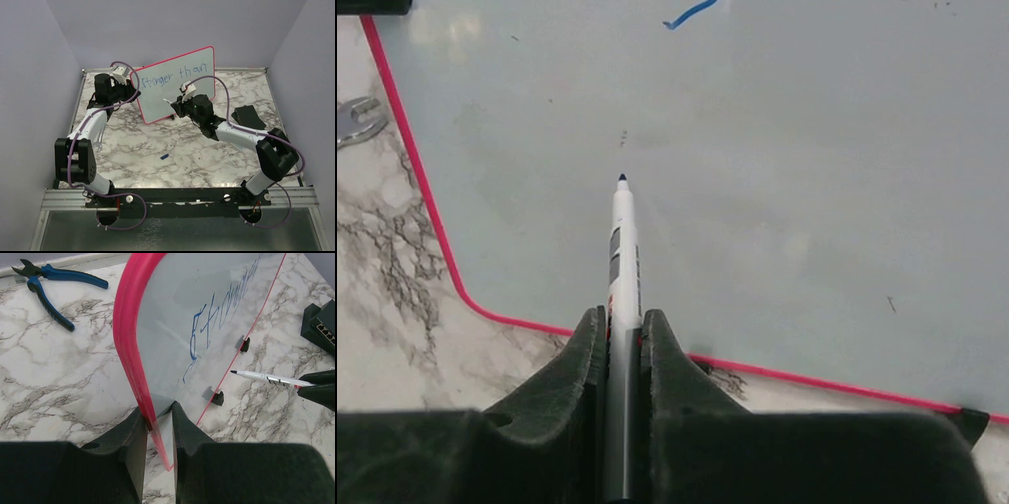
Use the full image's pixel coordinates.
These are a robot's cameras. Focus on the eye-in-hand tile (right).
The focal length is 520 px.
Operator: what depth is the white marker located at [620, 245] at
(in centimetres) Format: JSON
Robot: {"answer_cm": 16.7}
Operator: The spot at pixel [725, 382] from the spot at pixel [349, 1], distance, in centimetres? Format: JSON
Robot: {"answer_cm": 26.0}
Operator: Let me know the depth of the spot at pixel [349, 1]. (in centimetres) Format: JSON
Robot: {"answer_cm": 18.5}
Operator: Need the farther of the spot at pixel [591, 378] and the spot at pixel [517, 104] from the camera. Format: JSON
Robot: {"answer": "spot at pixel [517, 104]"}
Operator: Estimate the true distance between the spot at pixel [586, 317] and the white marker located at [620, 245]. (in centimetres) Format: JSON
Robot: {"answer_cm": 3.2}
